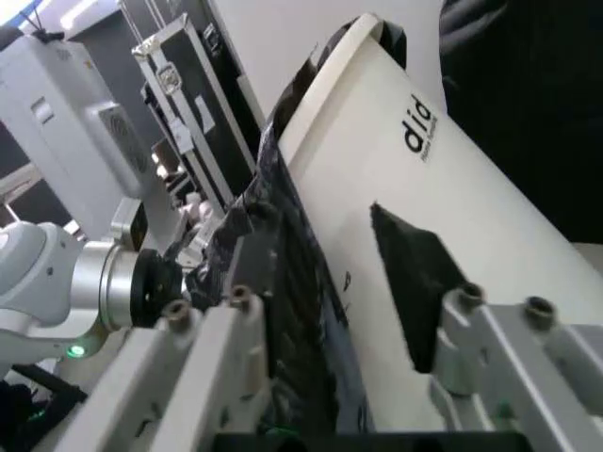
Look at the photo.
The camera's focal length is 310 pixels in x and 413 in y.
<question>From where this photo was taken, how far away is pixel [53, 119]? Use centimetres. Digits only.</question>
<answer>132.0</answer>
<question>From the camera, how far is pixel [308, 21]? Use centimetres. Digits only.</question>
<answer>60.8</answer>
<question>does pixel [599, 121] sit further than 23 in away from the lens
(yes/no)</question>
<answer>no</answer>
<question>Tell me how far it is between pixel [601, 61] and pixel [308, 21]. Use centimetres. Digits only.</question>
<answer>46.3</answer>
